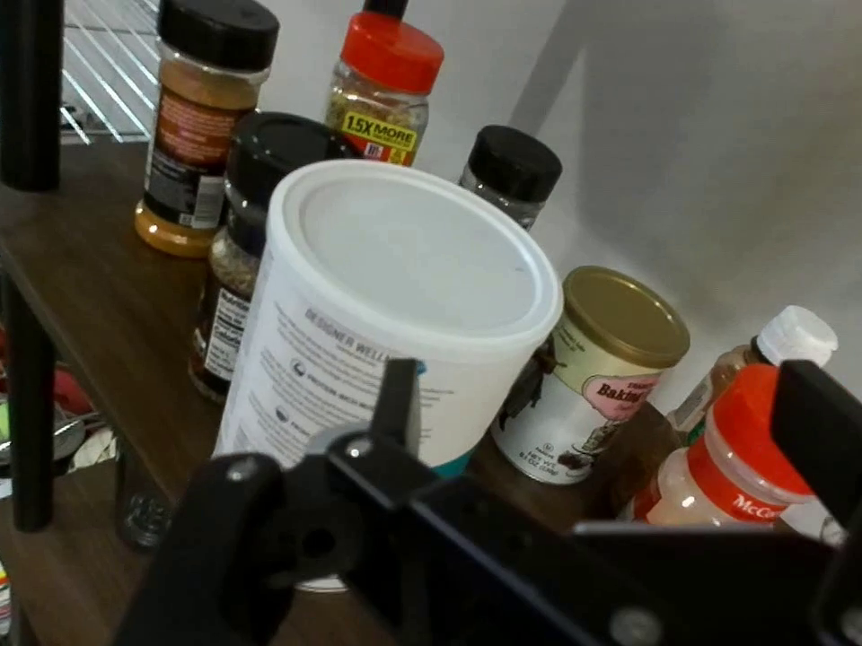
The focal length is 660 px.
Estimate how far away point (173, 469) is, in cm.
28.2
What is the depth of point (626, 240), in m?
0.562
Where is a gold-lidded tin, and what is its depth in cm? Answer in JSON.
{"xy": [586, 377], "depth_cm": 31.5}
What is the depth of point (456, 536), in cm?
8.7
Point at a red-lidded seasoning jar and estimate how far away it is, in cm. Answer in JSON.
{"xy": [743, 449], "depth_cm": 24.9}
